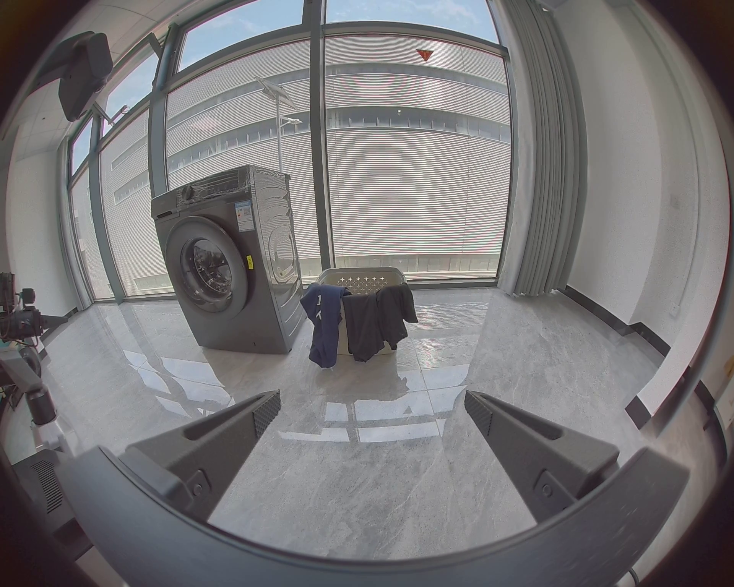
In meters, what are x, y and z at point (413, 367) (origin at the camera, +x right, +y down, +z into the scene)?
(0.204, 0.326, 0.833)

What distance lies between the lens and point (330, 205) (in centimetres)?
134.9

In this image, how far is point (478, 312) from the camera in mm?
1210

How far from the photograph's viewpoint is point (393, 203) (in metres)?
1.360

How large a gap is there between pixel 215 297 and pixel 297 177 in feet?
3.163

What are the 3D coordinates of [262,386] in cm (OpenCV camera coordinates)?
(-44.5, 39.6, 73.9)

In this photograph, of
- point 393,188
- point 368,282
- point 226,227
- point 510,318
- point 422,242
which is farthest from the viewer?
point 422,242

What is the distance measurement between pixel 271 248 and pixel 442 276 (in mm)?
1345

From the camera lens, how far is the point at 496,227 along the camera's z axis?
56.74 inches

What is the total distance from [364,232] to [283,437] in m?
1.325

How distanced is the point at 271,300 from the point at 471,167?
1595mm

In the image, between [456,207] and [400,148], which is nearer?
[400,148]

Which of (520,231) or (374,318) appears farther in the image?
(520,231)

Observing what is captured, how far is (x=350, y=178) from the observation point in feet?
4.184

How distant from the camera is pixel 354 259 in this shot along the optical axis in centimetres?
153.9

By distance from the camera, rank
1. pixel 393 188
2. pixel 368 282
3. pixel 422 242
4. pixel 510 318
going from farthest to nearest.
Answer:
pixel 422 242 > pixel 393 188 > pixel 510 318 > pixel 368 282

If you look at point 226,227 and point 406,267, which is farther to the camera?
point 406,267

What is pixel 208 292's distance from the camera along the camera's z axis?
81.1 centimetres

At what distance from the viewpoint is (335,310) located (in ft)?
2.439

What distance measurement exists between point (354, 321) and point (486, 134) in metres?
1.662

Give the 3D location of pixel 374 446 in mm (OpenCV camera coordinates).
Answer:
(21, 477, 528)

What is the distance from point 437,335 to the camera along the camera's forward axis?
1022mm

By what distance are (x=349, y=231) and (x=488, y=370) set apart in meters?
1.243
